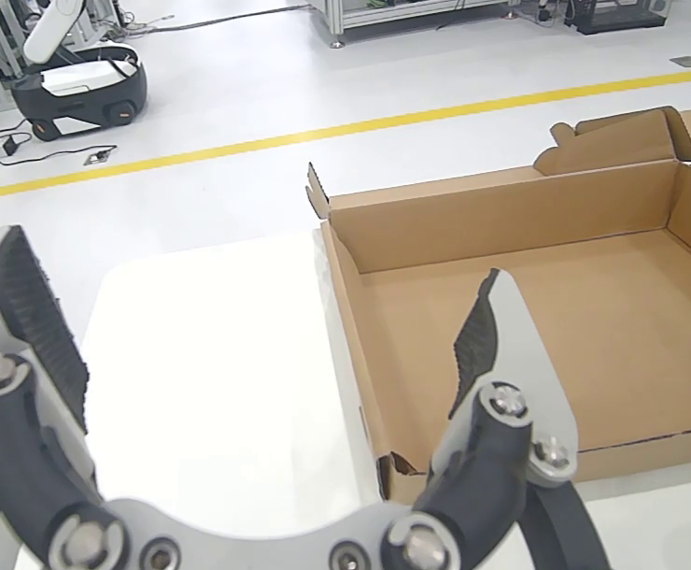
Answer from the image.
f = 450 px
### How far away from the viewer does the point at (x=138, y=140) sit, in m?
2.114 m

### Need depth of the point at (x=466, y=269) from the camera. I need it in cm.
42.7 cm

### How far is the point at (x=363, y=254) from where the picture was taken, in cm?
42.2 cm

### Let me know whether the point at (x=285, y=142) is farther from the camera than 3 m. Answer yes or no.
no

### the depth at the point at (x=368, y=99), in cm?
222.7 cm

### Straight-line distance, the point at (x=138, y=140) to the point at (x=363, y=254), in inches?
83.8 in

